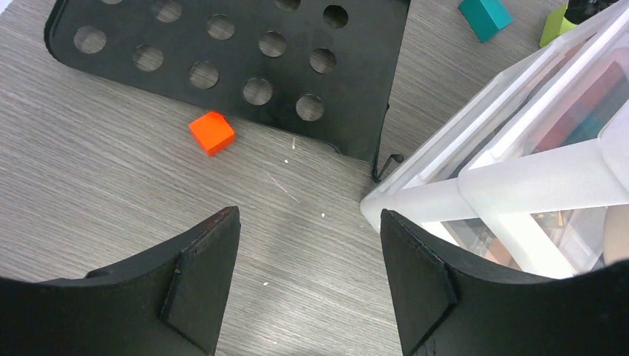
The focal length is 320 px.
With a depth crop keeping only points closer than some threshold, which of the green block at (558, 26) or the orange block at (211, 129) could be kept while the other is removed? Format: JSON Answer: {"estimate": "the orange block"}
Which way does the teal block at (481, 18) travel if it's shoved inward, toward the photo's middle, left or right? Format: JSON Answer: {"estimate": "left"}
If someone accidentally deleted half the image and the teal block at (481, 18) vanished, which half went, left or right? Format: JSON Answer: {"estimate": "right"}
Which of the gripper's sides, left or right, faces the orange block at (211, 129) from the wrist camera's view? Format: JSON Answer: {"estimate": "left"}
